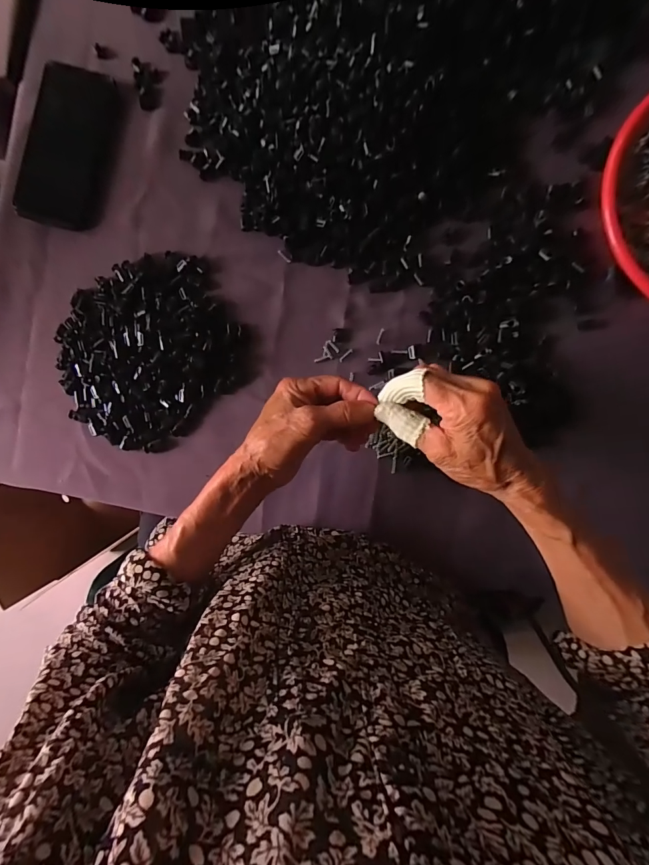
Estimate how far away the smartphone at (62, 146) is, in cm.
41.3
